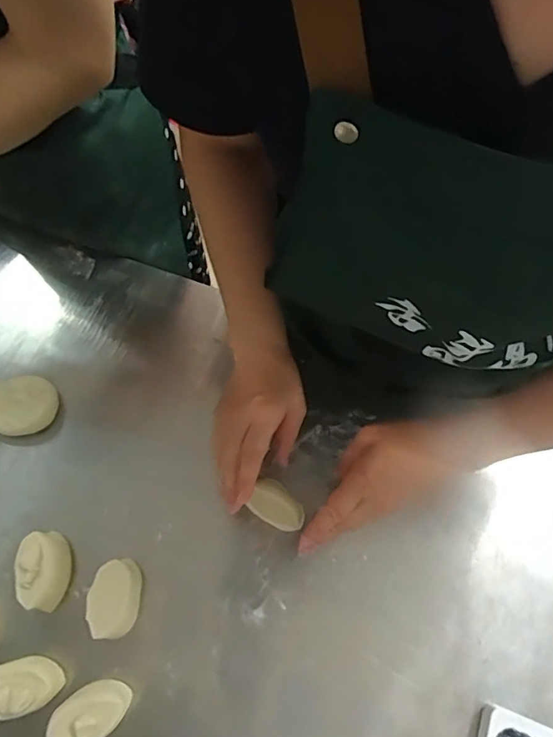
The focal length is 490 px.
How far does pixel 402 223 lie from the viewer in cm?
27.1

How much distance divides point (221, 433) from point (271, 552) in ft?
0.448

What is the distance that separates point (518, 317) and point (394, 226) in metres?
0.090

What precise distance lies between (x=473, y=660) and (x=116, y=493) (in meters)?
0.520

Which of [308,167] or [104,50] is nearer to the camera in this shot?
[308,167]

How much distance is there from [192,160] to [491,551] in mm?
465

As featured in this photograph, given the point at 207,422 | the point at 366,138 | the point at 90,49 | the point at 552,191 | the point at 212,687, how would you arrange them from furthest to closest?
the point at 207,422 > the point at 212,687 > the point at 90,49 > the point at 366,138 > the point at 552,191

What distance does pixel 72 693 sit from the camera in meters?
0.424

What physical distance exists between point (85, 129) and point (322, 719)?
2.011 feet

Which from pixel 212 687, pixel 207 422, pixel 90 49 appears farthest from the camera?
pixel 207 422

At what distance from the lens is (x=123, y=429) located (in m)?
0.761

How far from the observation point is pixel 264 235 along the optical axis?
449mm

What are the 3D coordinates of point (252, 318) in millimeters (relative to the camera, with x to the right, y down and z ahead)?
(-23, -48, 472)

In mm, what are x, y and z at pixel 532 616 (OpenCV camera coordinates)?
(243, 236, 459)

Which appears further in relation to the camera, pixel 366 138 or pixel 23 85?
pixel 23 85

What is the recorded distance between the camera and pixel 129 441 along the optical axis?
2.524ft

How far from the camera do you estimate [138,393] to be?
2.566 feet

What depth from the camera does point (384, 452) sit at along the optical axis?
41.9cm

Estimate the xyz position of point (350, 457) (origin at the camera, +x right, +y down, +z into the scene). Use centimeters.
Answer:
(6.7, 8.0, 44.1)

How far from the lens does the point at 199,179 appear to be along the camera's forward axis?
429mm

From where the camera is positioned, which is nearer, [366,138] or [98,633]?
[366,138]

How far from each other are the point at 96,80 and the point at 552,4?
1.262ft

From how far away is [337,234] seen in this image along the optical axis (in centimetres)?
29.3
